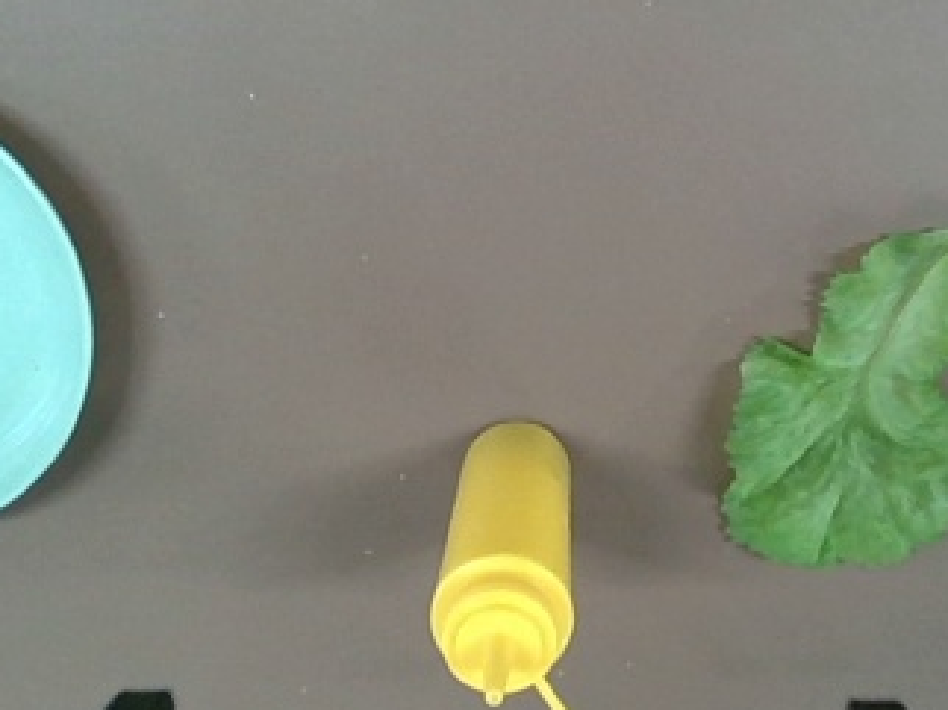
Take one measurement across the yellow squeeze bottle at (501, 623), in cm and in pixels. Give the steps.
Real span ≈ 4.5 cm
Edge pixels: (437, 639), (572, 607)
Apparent span = sqrt((572 - 437)^2 + (639 - 607)^2) = 139 px
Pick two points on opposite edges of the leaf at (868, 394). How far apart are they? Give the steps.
Real span ≈ 8.7 cm
Edge pixels: (740, 394), (946, 394)
Apparent span = 946 - 740 = 206 px
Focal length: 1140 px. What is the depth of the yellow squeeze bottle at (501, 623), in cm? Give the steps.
Distance = focal length * real span / apparent span = 1140 * 4.5 / 139 = 36.9 cm
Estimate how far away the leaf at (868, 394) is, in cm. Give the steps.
Distance = focal length * real span / apparent span = 1140 * 8.7 / 206 = 48.1 cm
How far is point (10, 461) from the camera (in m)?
0.484
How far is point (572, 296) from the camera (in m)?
0.490
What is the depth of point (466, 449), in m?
0.506
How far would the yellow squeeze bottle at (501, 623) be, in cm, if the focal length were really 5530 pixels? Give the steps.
Distance = focal length * real span / apparent span = 5530 * 4.5 / 139 = 179.0 cm
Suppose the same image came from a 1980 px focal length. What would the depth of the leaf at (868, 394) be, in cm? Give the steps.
Distance = focal length * real span / apparent span = 1980 * 8.7 / 206 = 83.6 cm
